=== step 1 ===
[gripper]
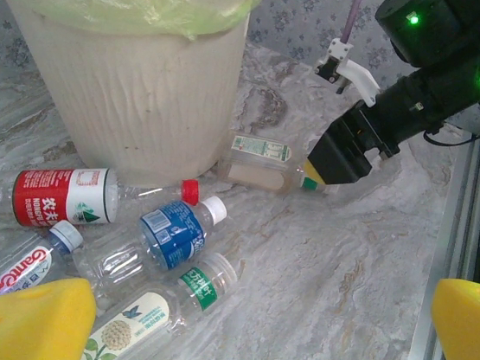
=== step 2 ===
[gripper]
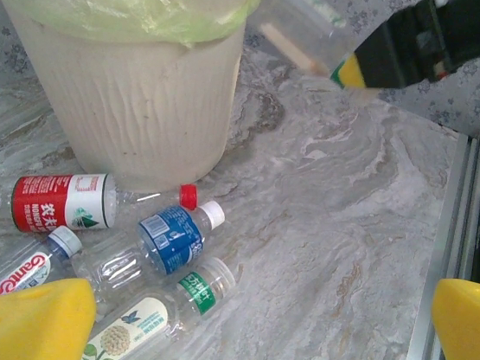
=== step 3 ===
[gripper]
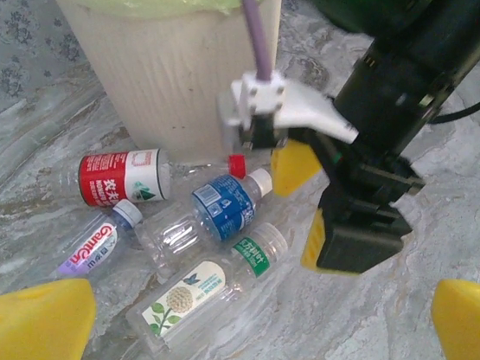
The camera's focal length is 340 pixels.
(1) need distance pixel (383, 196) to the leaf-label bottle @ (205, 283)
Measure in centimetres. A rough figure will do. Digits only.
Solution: 18
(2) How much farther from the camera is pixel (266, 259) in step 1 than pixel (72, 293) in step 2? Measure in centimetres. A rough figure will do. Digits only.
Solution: 31
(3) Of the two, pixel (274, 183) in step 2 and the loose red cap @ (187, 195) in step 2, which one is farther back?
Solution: pixel (274, 183) in step 2
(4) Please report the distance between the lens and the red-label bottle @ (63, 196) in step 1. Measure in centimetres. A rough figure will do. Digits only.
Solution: 37
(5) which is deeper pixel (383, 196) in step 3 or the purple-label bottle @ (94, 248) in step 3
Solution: purple-label bottle @ (94, 248) in step 3
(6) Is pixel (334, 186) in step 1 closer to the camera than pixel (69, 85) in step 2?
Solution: nope
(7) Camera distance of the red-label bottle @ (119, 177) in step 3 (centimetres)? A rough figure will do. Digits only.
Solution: 39
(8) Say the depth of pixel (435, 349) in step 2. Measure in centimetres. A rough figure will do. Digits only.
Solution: 35
